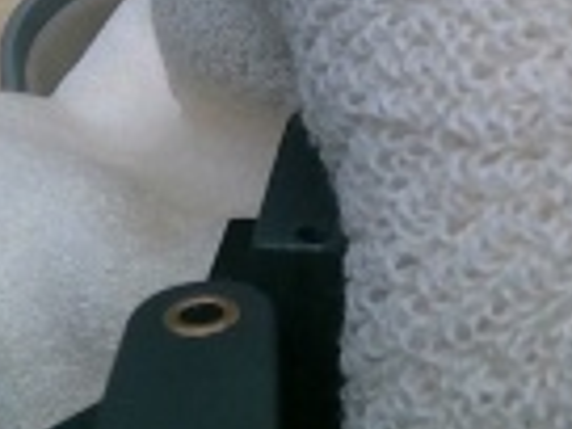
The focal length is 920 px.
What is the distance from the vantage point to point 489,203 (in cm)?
7.3

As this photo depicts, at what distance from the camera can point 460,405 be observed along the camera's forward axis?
7.3cm

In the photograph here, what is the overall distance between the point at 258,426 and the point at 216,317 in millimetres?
16

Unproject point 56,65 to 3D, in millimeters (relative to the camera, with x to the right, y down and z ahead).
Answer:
(-76, -51, 313)

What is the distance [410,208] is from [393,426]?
18mm

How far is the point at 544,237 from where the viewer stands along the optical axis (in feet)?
0.23

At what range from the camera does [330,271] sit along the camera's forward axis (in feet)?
0.26

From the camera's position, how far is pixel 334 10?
8.2 centimetres

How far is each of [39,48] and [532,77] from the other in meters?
0.26

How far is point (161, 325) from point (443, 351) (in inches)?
0.89

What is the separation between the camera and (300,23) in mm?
86

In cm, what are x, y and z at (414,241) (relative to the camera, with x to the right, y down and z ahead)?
(1.1, 0.2, 7.6)

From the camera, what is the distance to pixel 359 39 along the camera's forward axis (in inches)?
3.13

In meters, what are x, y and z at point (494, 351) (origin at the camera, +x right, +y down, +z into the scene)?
(0.017, 0.011, 0.072)

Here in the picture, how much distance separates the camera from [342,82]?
0.08 metres

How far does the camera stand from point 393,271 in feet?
0.25
